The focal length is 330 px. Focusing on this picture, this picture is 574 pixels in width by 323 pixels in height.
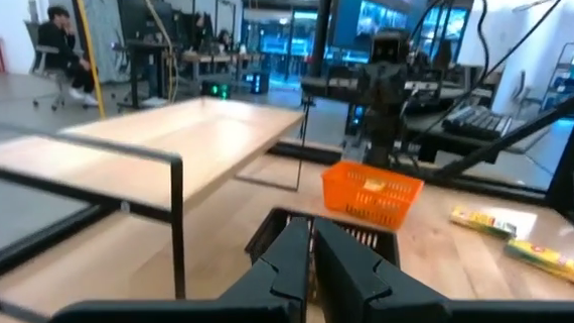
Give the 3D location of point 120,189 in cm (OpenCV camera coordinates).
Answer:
(-11.9, 2.0, 22.8)

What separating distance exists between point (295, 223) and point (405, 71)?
1.609ft

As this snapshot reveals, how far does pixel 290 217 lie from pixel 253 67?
13.015 feet

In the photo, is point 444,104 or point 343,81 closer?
point 343,81

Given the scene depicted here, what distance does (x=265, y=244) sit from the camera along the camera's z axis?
0.38 m

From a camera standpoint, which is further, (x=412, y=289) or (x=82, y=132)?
(x=82, y=132)

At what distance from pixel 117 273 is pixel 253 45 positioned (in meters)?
4.10

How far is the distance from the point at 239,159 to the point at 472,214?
462 millimetres

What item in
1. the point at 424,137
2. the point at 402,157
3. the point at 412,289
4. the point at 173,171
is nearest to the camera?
the point at 412,289

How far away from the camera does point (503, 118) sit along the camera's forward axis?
1069 millimetres

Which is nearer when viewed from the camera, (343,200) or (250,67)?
(343,200)

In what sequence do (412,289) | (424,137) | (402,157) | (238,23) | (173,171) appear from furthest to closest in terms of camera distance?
(238,23) > (424,137) > (402,157) > (173,171) > (412,289)

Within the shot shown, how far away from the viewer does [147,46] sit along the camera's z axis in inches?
137.05

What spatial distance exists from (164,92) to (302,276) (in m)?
4.03

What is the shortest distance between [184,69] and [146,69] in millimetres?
440

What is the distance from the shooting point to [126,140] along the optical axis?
1.072 ft

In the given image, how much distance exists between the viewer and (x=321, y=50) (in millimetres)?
1191

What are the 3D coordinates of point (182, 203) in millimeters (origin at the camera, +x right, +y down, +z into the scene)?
(-68, 27, 210)

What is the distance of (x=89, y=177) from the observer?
0.786ft

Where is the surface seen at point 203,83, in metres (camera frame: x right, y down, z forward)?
(-1.026, -0.959, 4.017)

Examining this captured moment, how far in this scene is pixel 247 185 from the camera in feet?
2.06

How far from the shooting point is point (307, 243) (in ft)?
0.28

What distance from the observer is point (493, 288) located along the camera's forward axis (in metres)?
0.41
